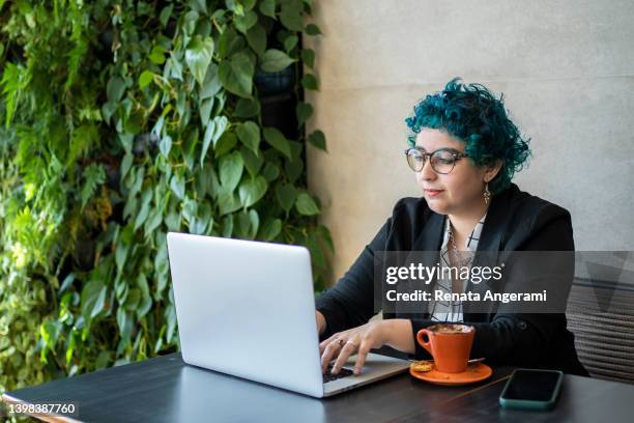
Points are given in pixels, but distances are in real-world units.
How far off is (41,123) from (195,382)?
6.07 feet

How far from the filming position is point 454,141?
209 centimetres

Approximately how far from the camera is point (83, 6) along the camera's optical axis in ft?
10.3

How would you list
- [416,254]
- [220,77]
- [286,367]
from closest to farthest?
[286,367] < [416,254] < [220,77]

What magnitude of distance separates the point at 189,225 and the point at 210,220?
104 millimetres

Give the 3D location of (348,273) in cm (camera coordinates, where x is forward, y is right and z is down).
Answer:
(227, 9, 17)

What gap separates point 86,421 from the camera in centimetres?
141

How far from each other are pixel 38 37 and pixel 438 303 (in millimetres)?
1905

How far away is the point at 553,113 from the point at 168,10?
4.68 feet

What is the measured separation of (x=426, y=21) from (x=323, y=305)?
3.60 feet

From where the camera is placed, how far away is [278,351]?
5.05ft

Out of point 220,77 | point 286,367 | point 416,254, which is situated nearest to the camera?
point 286,367

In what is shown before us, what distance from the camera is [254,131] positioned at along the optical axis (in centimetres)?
287

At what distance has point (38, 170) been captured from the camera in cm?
317

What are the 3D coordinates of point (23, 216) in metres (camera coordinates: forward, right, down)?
(3.20, -1.13, 0.02)

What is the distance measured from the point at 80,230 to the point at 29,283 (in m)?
0.29

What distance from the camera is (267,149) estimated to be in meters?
3.04

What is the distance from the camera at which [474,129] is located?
6.85 feet

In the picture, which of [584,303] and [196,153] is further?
[196,153]

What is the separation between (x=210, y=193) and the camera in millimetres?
2955

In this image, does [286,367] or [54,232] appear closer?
[286,367]

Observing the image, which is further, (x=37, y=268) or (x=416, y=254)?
(x=37, y=268)

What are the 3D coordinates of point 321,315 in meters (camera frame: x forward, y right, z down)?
(2.06, 0.01, 0.26)
